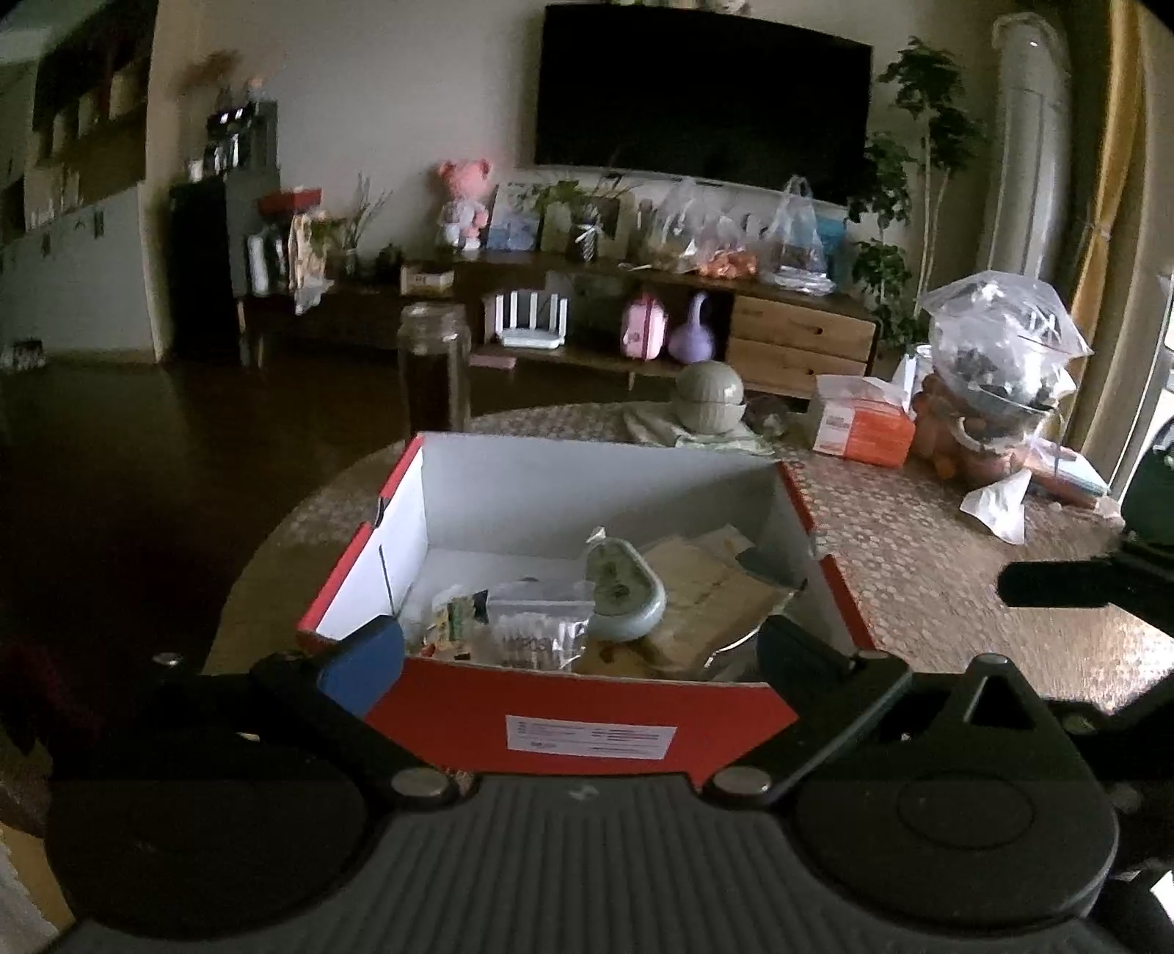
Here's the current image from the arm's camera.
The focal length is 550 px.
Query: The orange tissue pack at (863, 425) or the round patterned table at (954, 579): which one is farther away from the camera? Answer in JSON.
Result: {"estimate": "orange tissue pack"}
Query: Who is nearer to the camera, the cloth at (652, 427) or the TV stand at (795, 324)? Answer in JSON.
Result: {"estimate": "cloth"}
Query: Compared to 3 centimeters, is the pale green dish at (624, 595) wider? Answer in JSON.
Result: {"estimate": true}
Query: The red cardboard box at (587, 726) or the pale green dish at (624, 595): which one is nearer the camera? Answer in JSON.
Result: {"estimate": "red cardboard box"}
